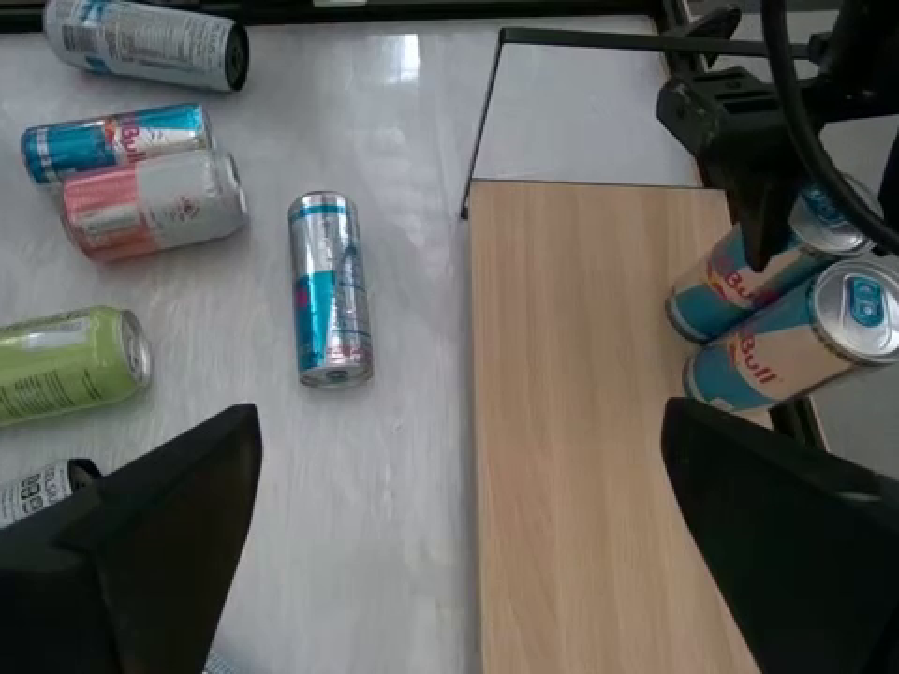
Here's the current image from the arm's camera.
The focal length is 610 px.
Q: Estimate the distance between the camera and the board at (592, 375). Reply in plain English.
A: The photo places the board at (592, 375) at a depth of 40.5cm.
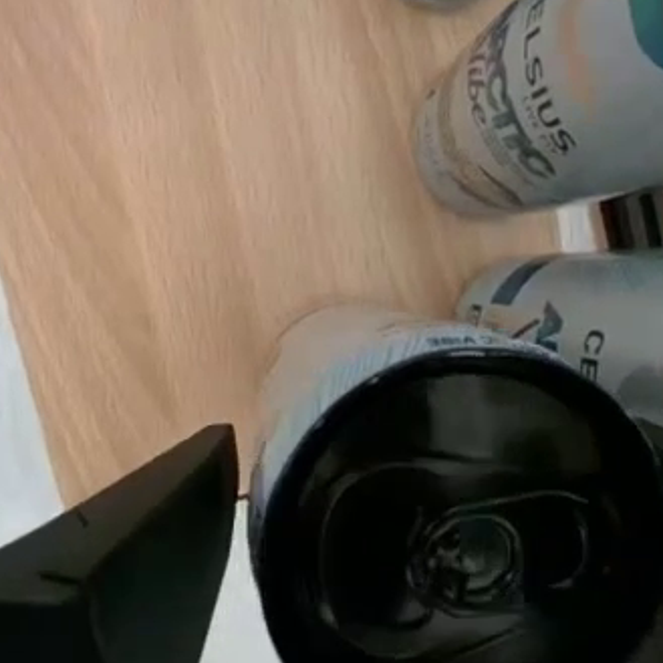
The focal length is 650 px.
Q: Estimate the distance between the camera and the silver can at (454, 524). Reply in plain English.
A: The photo places the silver can at (454, 524) at a depth of 8.6cm.
